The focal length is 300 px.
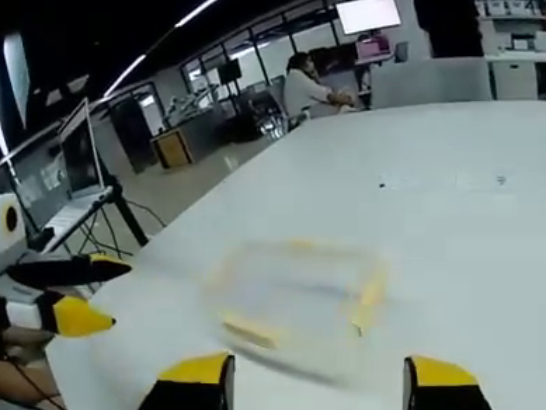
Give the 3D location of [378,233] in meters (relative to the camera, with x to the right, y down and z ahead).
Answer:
(0.142, 0.039, 0.380)

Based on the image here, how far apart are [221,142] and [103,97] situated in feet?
9.539

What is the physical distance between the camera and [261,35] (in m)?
4.496

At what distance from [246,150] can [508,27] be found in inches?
152.25

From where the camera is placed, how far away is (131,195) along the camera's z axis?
13.774ft

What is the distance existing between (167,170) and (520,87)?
4854 mm

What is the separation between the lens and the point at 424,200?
40.6cm

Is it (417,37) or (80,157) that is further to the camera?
(417,37)

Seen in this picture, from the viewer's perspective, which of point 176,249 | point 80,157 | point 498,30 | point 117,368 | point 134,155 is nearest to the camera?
point 117,368

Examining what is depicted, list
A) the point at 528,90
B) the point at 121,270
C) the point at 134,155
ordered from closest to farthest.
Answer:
1. the point at 121,270
2. the point at 528,90
3. the point at 134,155

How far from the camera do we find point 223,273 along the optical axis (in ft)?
1.427

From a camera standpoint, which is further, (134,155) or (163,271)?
(134,155)

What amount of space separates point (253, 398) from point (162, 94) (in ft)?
20.304

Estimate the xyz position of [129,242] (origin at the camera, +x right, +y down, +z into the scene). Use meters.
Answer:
(-1.380, 0.340, 2.573)

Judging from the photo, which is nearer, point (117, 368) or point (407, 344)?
point (407, 344)

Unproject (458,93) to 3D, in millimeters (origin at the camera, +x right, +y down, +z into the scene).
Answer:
(604, -385, 792)

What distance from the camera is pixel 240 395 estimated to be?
24.0 cm

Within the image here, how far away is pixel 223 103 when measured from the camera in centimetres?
466.5

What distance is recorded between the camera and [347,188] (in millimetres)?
530

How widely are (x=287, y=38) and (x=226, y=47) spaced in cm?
124.5

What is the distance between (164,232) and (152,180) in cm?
429.2

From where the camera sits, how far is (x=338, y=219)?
1.471 ft

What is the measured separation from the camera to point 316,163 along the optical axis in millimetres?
701
